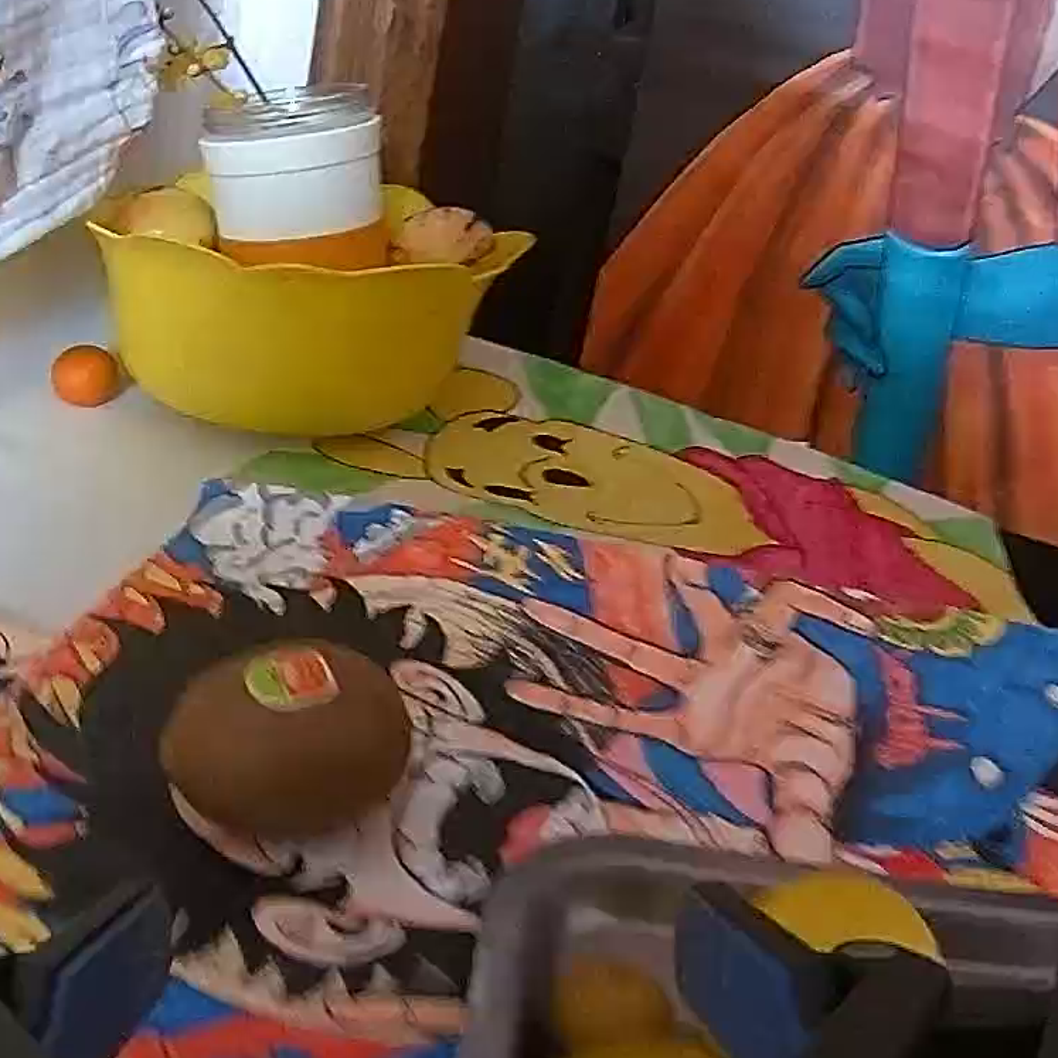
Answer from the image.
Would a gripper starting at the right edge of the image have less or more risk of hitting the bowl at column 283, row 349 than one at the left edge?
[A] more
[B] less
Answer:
B
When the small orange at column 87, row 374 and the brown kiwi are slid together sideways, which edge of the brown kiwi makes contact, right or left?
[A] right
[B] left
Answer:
B
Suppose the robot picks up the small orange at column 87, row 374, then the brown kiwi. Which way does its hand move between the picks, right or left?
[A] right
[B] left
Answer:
A
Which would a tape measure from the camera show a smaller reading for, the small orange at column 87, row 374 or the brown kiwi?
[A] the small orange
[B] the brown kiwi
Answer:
B
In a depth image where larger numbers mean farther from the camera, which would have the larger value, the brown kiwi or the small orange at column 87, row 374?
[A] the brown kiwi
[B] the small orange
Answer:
B
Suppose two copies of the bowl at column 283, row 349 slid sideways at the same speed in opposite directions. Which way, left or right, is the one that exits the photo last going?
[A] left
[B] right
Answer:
B
